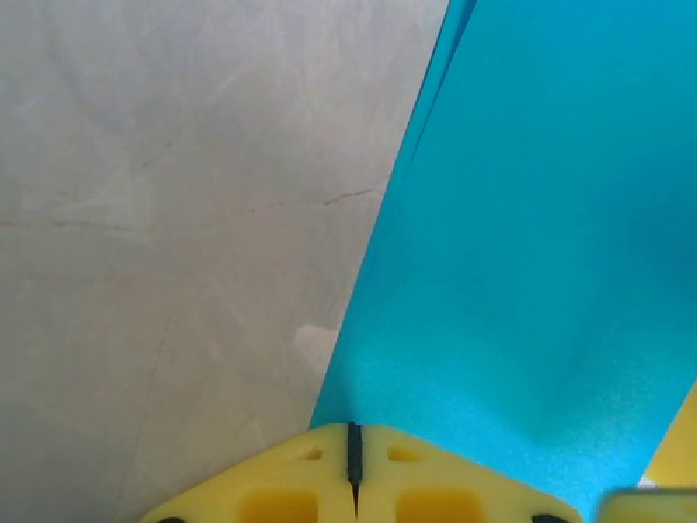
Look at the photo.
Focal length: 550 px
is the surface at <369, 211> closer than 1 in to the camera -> No.
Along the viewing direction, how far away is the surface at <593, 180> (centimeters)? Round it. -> 10 cm.
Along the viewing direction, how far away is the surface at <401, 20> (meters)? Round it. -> 0.07 m.
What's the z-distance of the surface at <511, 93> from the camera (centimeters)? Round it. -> 9 cm.
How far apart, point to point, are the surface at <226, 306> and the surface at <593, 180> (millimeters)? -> 72 mm.
